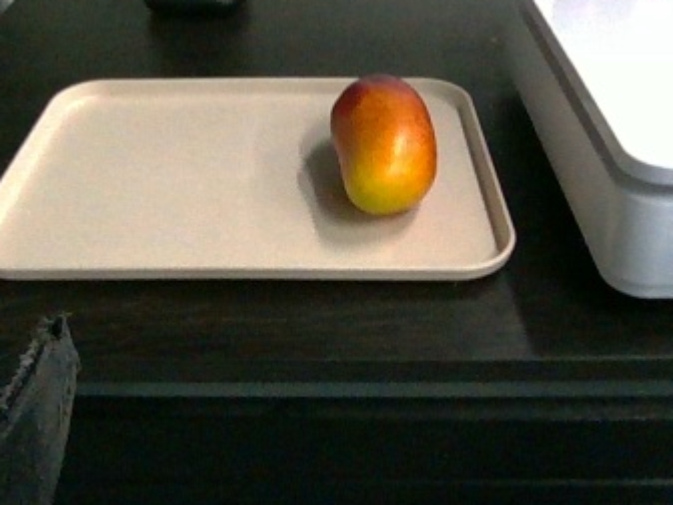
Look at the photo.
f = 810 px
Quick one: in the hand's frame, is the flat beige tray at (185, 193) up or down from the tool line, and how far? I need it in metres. 0.204m down
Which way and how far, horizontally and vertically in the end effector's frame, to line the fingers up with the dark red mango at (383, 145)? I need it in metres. 0.027m to the right, 0.157m down
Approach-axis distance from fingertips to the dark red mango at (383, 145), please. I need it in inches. about 12.4in
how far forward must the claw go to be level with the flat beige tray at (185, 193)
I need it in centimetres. about 33.7cm
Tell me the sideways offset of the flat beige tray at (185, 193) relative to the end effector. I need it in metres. 0.091m to the left
